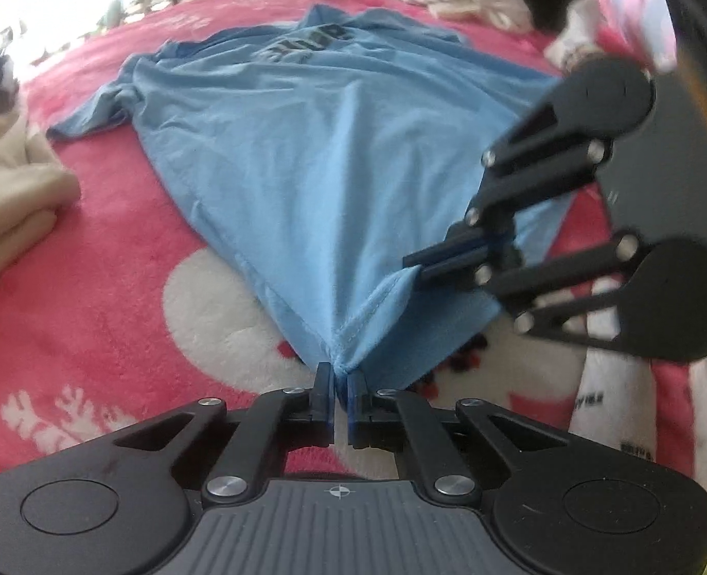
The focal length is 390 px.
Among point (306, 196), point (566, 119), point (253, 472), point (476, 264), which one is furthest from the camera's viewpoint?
point (306, 196)

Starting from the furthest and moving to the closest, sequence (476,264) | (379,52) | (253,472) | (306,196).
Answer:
(379,52)
(306,196)
(476,264)
(253,472)

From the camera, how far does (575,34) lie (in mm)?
458

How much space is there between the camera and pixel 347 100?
30.2 centimetres

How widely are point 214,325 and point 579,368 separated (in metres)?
0.214

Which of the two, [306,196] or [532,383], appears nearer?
[532,383]

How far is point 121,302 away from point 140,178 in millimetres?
119

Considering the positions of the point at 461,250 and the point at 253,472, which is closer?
the point at 253,472

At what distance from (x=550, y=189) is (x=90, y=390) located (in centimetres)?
24.9

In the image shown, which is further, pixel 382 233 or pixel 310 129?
pixel 310 129

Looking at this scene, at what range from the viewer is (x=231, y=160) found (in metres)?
0.263

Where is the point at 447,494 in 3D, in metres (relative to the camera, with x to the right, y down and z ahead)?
(0.017, 0.037, 0.060)

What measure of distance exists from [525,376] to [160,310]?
0.699 feet

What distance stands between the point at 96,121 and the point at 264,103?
0.190m

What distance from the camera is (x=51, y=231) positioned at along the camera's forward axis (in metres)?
0.234

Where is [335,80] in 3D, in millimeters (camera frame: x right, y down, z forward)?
(-17, -198, 331)

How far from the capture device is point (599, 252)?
11.7cm

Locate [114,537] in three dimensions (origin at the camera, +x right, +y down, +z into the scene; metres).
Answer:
(-0.038, 0.041, 0.043)

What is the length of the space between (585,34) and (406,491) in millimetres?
713

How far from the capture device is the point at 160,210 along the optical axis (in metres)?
0.250

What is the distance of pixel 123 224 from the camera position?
0.242 meters

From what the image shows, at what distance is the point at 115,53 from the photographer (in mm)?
483

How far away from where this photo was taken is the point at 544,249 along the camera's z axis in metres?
0.239
